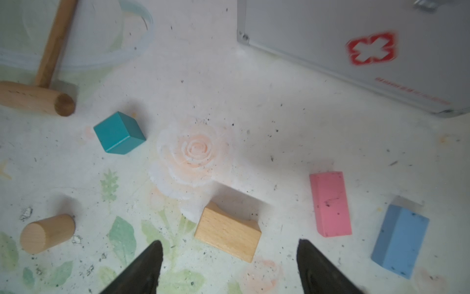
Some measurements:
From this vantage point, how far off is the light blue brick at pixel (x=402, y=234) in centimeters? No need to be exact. 17
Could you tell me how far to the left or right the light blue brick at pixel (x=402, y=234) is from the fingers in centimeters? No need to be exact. 18 to the right
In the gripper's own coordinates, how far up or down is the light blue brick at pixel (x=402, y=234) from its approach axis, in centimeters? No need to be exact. 5 down
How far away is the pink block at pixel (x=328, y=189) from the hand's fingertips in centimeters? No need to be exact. 13
